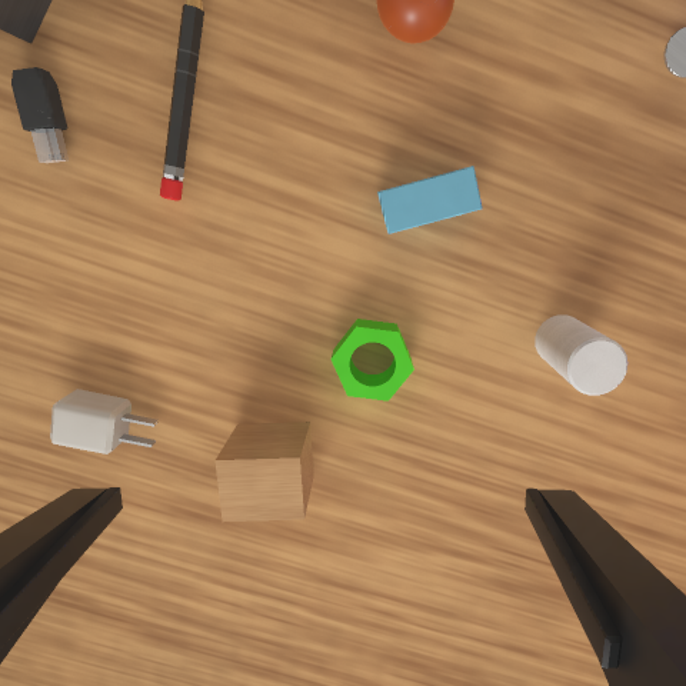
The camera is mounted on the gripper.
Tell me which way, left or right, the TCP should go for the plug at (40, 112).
Left.
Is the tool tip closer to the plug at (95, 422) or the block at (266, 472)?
The block.
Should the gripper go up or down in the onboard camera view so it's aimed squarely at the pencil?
Up.
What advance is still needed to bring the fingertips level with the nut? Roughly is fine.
About 8 in.
